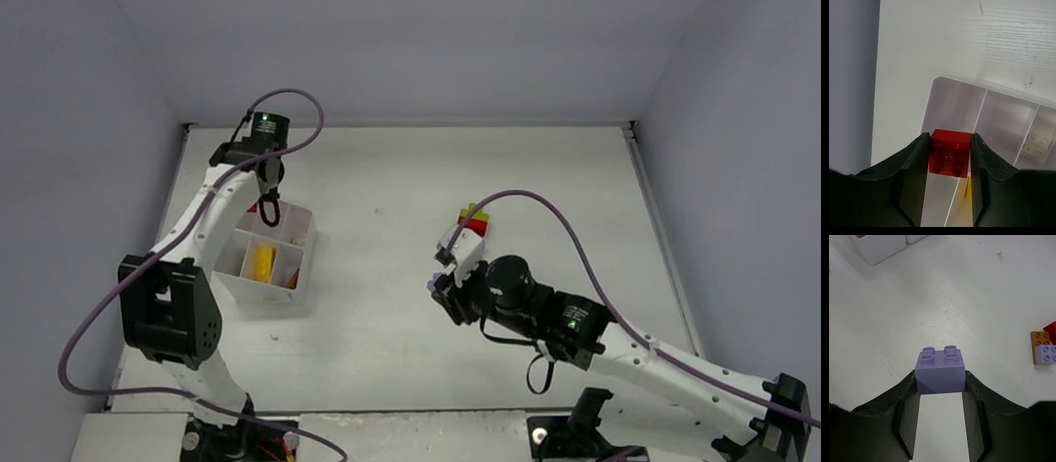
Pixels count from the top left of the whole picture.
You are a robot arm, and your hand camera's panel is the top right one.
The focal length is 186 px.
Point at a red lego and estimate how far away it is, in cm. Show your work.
Location: (950, 152)
Opposite edges: (946, 175), (951, 131)
Size in pixels = sqrt((951 - 946)**2 + (175 - 131)**2) = 44 px
Real size ~ 3.4 cm
Depth = focal length * real size / size in pixels = 186 * 3.4 / 44 = 14.4 cm
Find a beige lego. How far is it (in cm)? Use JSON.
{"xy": [1037, 142], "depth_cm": 25.2}
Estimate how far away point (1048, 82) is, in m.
0.25
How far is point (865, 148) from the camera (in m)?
0.43
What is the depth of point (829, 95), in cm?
34.3
